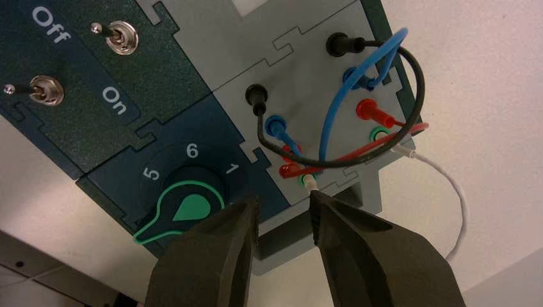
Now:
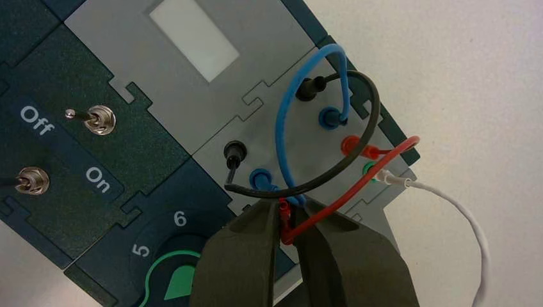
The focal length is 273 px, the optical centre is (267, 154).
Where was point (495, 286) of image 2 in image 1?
[443, 243]
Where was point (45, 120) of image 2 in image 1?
[60, 27]
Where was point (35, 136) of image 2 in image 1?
[49, 43]
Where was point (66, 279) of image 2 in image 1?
[76, 189]
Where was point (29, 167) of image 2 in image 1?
[42, 75]
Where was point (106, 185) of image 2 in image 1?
[123, 107]
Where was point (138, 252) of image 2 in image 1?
[149, 175]
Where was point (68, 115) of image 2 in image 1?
[94, 29]
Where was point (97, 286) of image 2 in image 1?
[106, 199]
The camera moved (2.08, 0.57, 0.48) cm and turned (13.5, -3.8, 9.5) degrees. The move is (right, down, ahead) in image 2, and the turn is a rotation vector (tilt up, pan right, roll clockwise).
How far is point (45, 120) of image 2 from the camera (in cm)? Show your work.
Match in image 1: (60, 27)
Lens distortion: small
Without the rotation = (60, 27) rotated by (-13.5, 3.8, -9.5) degrees = (87, 132)
Disparity in x = 87 - 45 = 42 px
Pixels from centre = 87 - 267 = -180 px
Depth = (focal length * move right - pixels from centre * move ahead) / disparity = (273 * 2.08 - (-180) * 0.48) / 42 = (567.84 - (-86.4)) / 42 = 654.24 / 42 = 15.6 cm
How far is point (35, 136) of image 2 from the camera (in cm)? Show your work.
Match in image 1: (49, 43)
Lens distortion: small
Without the rotation = (49, 43) rotated by (-13.5, 3.8, -9.5) degrees = (78, 147)
Disparity in x = 78 - 35 = 43 px
Pixels from centre = 78 - 267 = -189 px
Depth = (focal length * move right - pixels from centre * move ahead) / disparity = (273 * 2.08 - (-189) * 0.48) / 43 = (567.84 - (-90.72)) / 43 = 658.56 / 43 = 15.3 cm
